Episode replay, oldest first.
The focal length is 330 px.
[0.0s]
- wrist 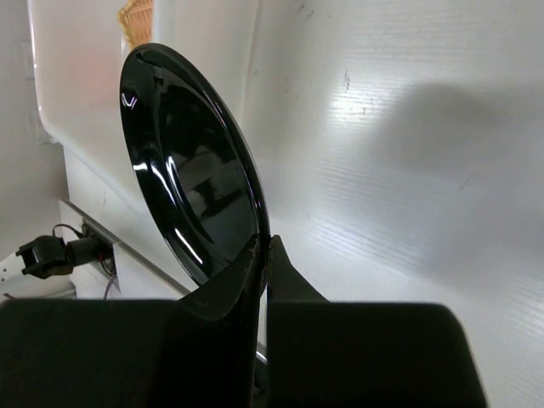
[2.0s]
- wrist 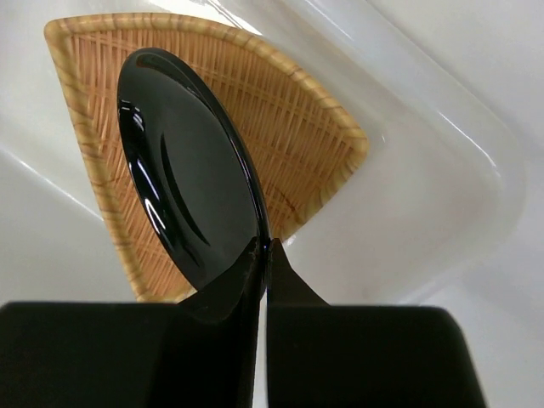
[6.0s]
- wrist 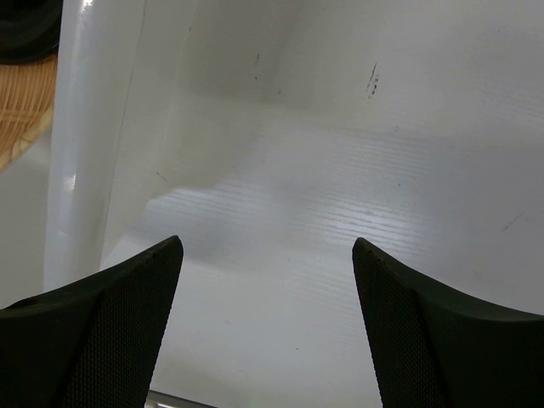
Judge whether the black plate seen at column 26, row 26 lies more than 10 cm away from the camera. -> Yes.
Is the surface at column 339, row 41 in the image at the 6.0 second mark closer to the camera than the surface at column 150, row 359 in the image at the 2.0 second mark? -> No.
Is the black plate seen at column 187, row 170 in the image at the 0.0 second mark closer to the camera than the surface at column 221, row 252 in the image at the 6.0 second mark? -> Yes.
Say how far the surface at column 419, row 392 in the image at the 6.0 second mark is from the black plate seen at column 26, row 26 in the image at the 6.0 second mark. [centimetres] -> Approximately 25.3 cm.
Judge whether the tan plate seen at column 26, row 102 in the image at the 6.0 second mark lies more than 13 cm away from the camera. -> Yes.
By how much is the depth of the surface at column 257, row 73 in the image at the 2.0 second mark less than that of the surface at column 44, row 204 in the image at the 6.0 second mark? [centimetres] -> 3.9 cm.
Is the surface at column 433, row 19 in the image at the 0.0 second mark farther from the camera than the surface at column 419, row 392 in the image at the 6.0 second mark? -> Yes.
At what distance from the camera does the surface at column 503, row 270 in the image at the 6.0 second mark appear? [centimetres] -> Approximately 23.5 cm.
